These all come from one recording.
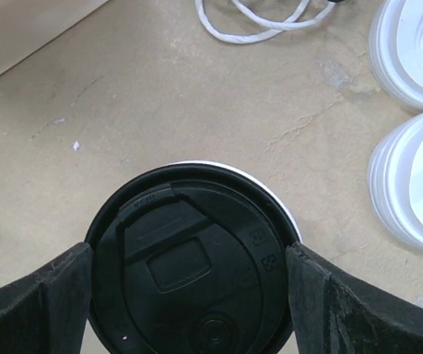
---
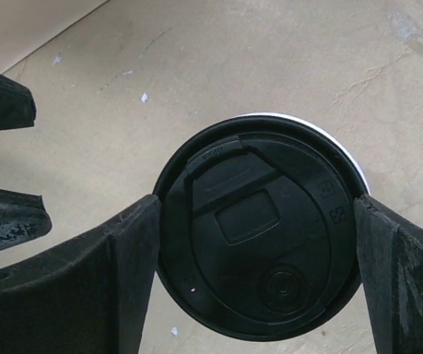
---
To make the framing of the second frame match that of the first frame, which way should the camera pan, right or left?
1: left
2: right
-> 2
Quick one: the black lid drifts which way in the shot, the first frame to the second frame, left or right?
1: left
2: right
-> 2
